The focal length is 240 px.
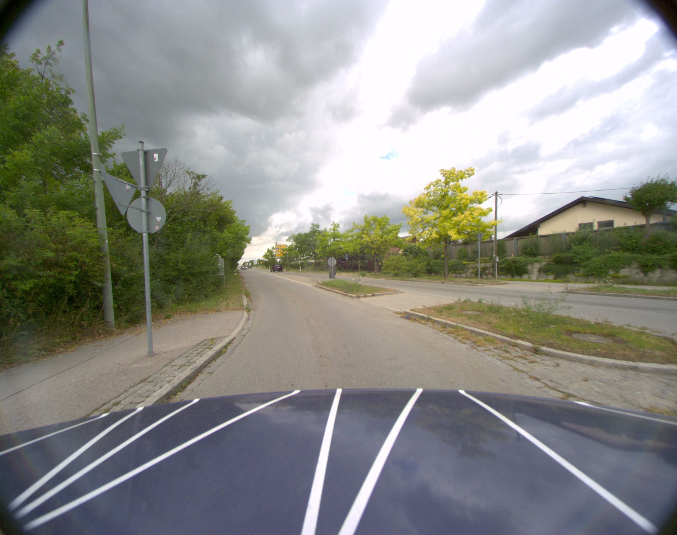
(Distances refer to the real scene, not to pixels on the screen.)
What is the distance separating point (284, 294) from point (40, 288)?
908 cm

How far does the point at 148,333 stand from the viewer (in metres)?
5.90

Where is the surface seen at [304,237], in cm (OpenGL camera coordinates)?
(-570, 516, -3816)

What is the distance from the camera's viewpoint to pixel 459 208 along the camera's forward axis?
14.7 metres

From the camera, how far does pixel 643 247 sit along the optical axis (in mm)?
12224

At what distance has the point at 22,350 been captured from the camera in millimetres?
4100

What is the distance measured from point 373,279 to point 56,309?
1757cm

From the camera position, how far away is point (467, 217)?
1280 centimetres

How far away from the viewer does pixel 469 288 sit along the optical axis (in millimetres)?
11941

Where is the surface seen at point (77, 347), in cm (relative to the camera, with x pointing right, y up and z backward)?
(-519, -152, -471)

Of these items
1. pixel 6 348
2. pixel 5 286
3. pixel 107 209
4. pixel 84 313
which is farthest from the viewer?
pixel 84 313

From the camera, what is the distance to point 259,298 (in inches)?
460

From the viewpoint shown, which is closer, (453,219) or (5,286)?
(5,286)

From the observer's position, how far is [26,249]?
435 cm

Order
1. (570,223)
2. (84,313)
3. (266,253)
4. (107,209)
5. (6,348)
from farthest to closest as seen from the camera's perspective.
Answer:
(266,253) → (570,223) → (84,313) → (6,348) → (107,209)

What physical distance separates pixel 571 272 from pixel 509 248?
5858 millimetres

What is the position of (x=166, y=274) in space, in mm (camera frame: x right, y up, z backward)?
(-6408, -171, -8774)

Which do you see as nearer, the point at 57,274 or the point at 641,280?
the point at 57,274

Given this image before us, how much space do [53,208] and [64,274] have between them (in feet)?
5.73

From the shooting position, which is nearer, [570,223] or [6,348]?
[6,348]

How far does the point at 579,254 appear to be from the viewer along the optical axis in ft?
46.3

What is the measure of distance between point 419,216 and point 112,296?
15.1 meters

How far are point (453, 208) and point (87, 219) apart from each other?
15353mm
